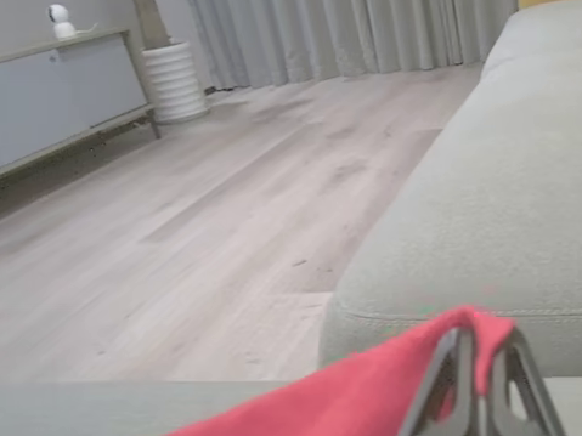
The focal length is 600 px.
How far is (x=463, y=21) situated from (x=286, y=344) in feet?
9.142

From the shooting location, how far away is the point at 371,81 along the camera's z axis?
3505mm

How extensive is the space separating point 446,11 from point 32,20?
1.964 metres

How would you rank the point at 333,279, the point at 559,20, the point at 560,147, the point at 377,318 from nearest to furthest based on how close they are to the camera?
the point at 377,318
the point at 560,147
the point at 333,279
the point at 559,20

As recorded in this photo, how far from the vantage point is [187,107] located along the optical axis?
11.216 feet

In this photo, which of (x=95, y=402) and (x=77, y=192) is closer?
(x=95, y=402)

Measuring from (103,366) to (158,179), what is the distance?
131.0 cm

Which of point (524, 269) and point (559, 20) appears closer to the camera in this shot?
point (524, 269)

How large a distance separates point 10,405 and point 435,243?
1.139 ft

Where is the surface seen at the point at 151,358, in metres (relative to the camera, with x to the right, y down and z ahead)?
(-0.258, 0.271, 1.235)

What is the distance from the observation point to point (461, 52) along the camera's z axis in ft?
11.345

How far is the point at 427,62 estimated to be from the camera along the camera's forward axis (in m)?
3.537

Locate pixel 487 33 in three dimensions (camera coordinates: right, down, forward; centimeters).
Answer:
(108.2, -104.9, 334.8)

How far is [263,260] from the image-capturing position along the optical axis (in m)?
1.527

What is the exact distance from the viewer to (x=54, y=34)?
10.202ft

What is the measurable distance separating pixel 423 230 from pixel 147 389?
0.285m

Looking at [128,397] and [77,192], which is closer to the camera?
[128,397]

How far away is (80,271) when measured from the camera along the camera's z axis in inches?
69.53

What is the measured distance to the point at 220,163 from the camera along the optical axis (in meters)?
2.509

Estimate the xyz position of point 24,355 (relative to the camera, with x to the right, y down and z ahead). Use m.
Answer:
(-0.529, 0.288, 1.398)

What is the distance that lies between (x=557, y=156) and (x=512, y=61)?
801 millimetres

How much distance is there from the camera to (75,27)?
322.3 cm

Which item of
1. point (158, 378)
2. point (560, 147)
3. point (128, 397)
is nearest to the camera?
point (128, 397)
